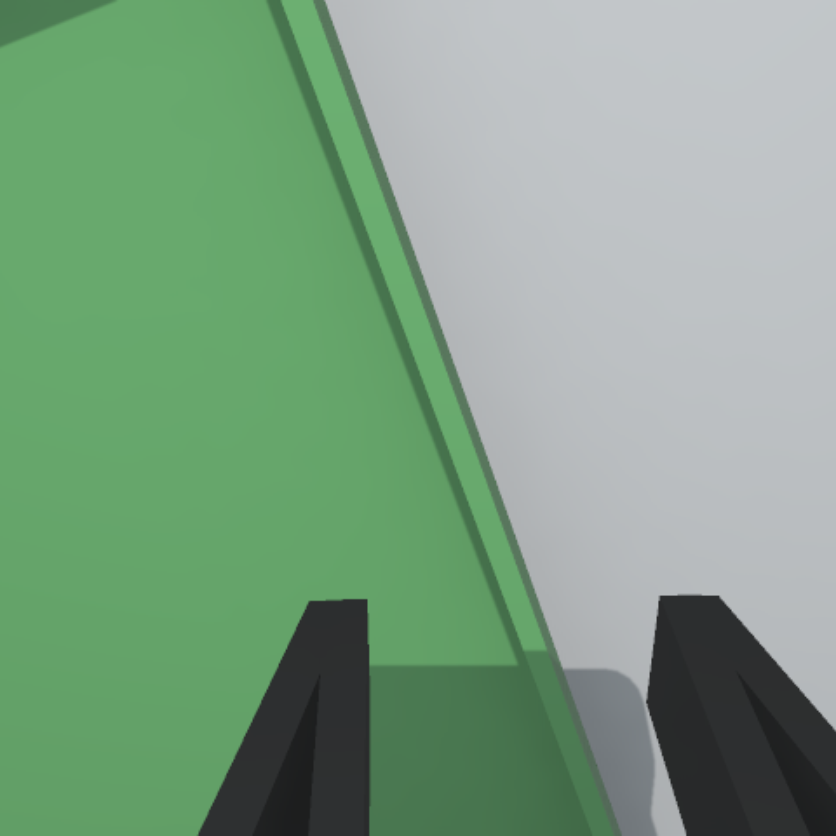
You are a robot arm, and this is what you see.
In tool terms, how much left/right and up/down until the tool tip points at the spot at pixel column 7, row 350? No need to be exact. Answer in a sentence.

To line the gripper up with the spot at pixel column 7, row 350, it should move 6 centimetres to the left and 1 centimetre up.

Tell me whether the tray at column 46, row 431 sits left of the fingers. Answer yes or no.

yes

The tray at column 46, row 431: still ahead of the fingertips after they advance 2.3 centimetres in the direction they face? Answer yes or no.

yes

Give the straight-line distance between the spot at pixel column 530, row 197 and the tool tip. No need to be exact. Reply in plain English.

Straight-line range from the fingertips to the spot at pixel column 530, row 197: 6 centimetres.

How far does the hand need to go straight ahead to be even with the spot at pixel column 7, row 350? No need to be exact. Answer in a sentence.

Projected onto the approach axis, the distance from the fingertips to the spot at pixel column 7, row 350 comes to 5 centimetres.

